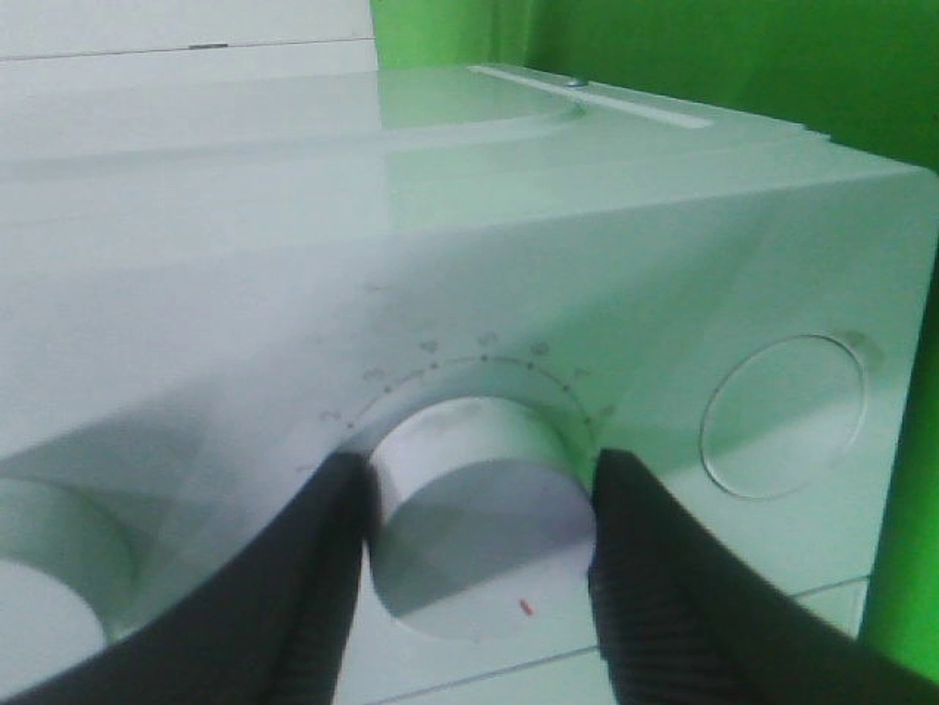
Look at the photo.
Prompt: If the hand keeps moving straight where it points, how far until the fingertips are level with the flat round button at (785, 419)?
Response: 0.6 inches

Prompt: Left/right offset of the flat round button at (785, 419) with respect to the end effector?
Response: right by 2.2 inches

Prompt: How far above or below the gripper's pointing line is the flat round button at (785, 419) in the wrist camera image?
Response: up by 0.4 inches

